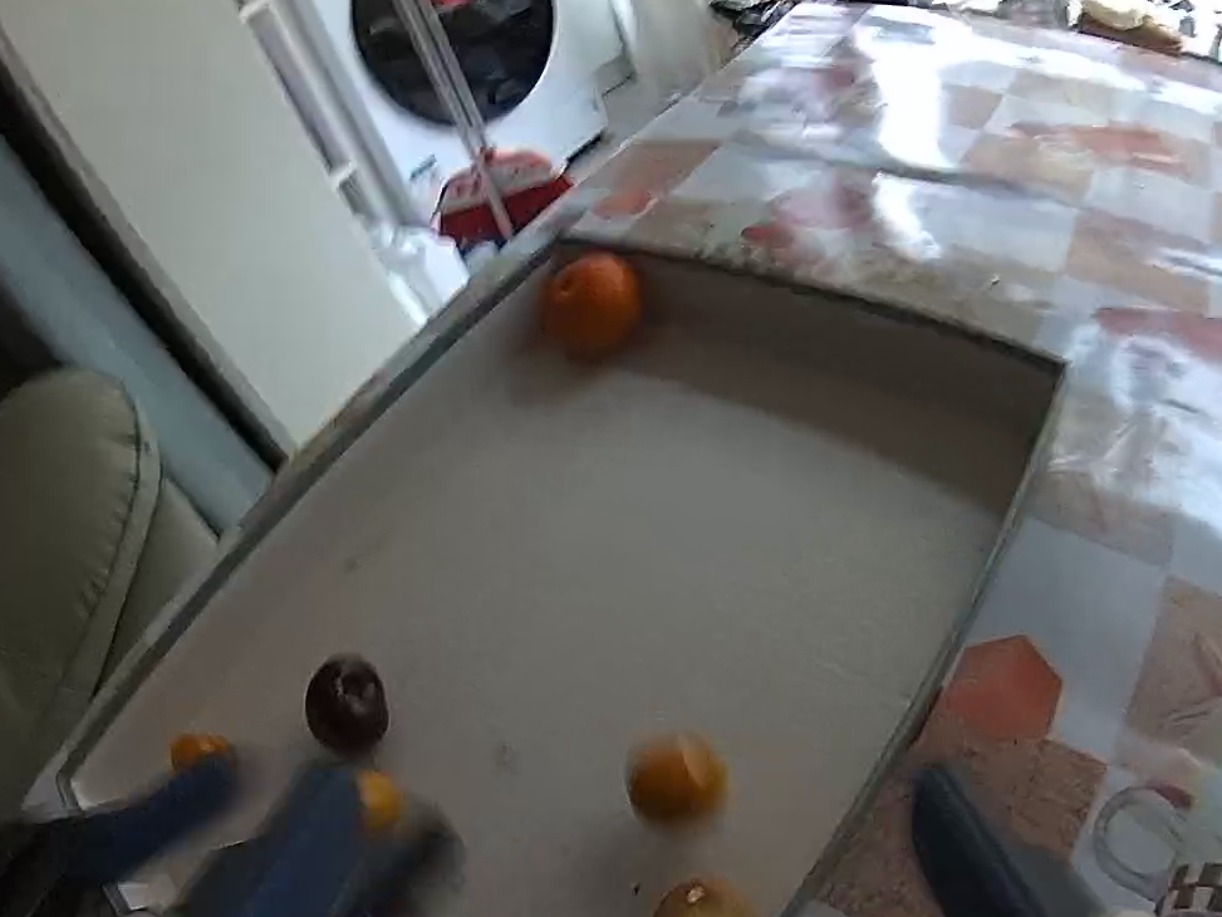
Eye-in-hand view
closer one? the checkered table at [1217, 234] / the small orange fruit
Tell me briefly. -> the small orange fruit
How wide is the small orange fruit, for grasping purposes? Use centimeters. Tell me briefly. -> 2.3 centimeters wide.
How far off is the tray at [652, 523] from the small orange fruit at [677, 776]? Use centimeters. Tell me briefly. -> My estimate is 9.5 centimeters.
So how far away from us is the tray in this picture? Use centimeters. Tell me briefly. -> Close to 24.1 centimeters.
